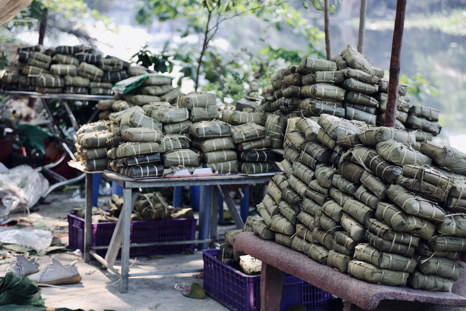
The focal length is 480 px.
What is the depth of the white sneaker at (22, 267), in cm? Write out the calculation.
Edge pixels: (5, 270), (38, 268)
True span across the view ≈ 32.6 cm
Span in pixels = √((38 - 5)² + (270 - 268)²) = 33 px
Depth = focal length × true span / span in pixels = 480 × 32.6 / 33 = 474.2 cm
